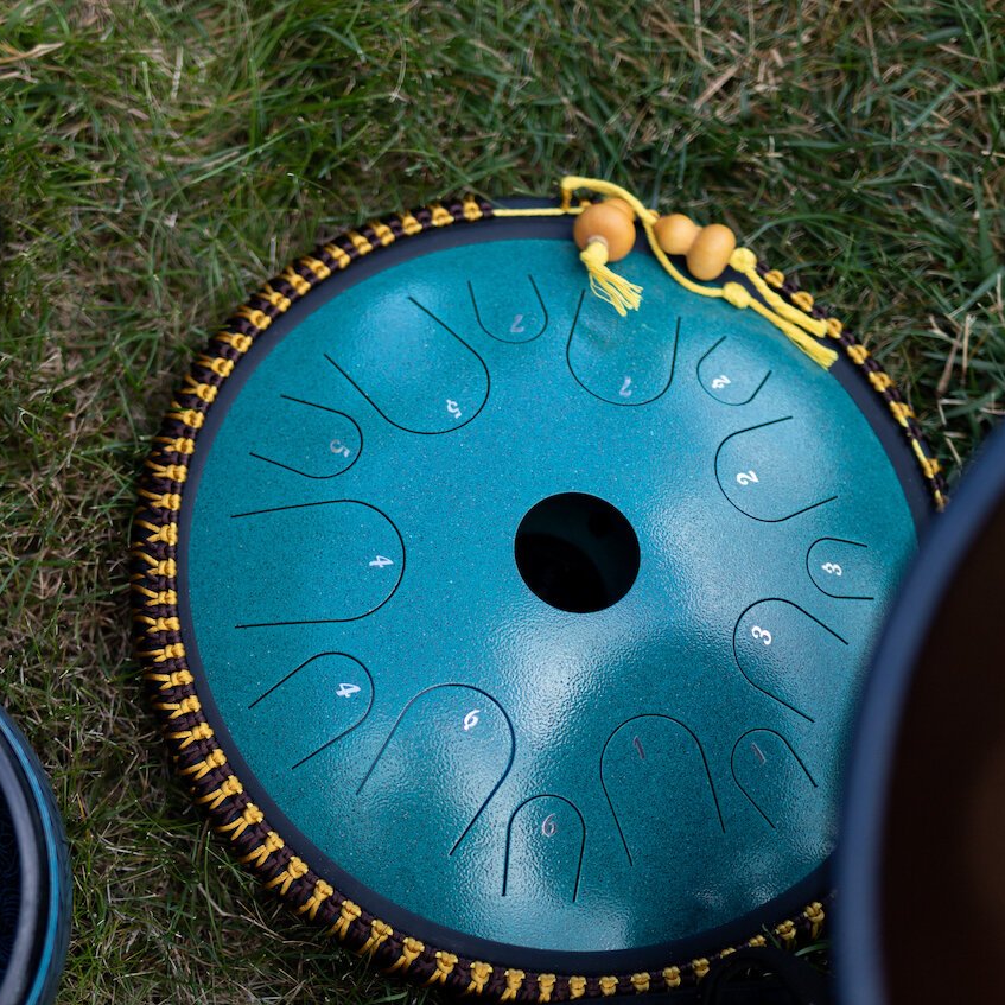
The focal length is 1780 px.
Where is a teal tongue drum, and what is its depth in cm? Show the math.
Position in the image: (528, 591)
Edge pixels: (511, 996), (540, 209)
Size in pixels = sqrt((540 - 511)^2 + (996 - 209)^2) = 788 px
True size: about 35.4 cm
Depth = focal length * true size / size in pixels = 1780 * 35.4 / 788 = 80.0 cm
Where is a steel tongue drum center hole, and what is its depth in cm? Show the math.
Position in the image: (576, 553)
Edge pixels: (521, 522), (631, 581)
Size in pixels = sqrt((631 - 521)^2 + (581 - 522)^2) = 125 px
True size: about 5.9 cm
Depth = focal length * true size / size in pixels = 1780 * 5.9 / 125 = 84.0 cm
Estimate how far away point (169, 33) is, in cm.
97.9
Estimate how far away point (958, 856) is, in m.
0.465
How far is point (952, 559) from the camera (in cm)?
46.9
